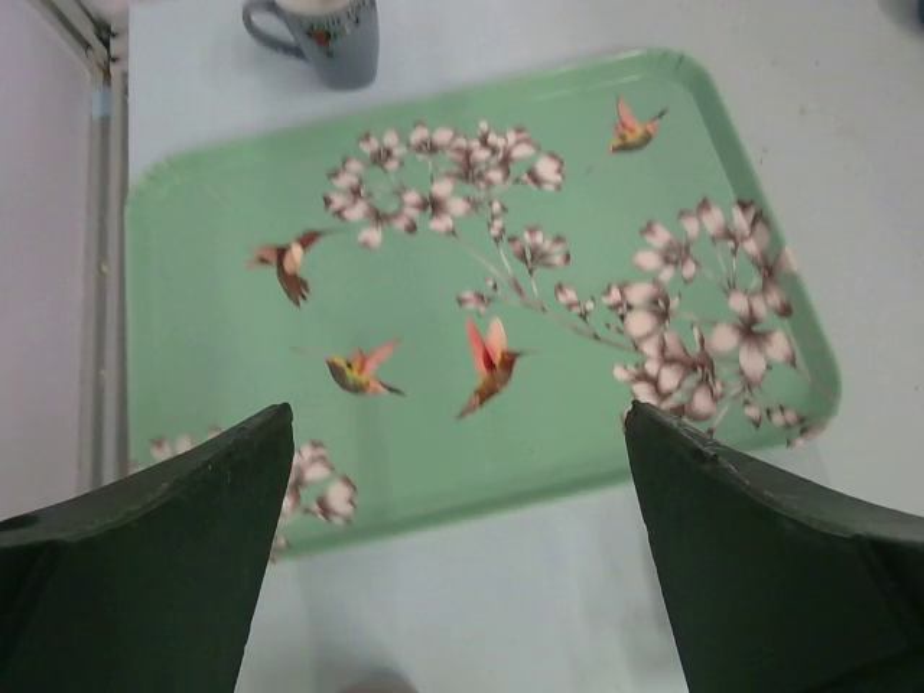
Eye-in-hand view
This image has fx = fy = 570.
- length (the flowered tray): 45.2cm
- distance from camera to the mug: 38.8cm
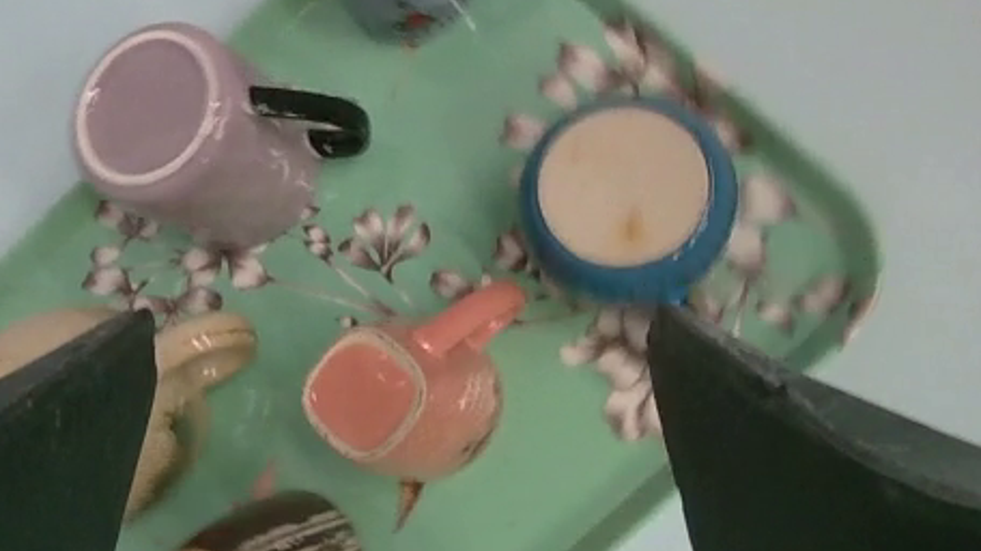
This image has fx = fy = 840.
- length (the purple mug): 11.3cm
- distance from camera to the green floral tray: 40.1cm
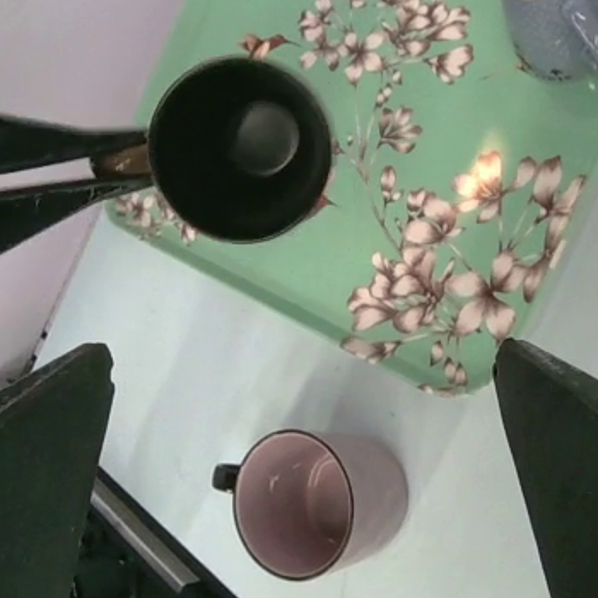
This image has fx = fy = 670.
- distance from camera to the mug at <318, 498>: 48.1cm
